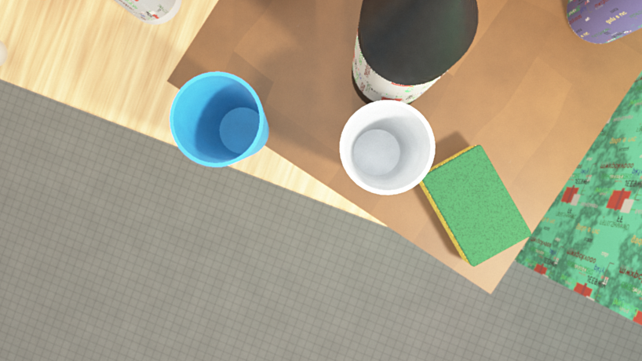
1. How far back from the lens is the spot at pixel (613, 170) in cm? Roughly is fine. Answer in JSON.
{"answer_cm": 81}
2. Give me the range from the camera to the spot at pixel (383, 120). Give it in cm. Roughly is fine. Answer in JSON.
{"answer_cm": 46}
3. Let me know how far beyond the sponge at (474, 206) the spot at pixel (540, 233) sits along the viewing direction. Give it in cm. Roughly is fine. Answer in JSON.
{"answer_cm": 52}
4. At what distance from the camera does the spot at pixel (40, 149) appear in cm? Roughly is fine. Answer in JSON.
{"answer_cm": 136}
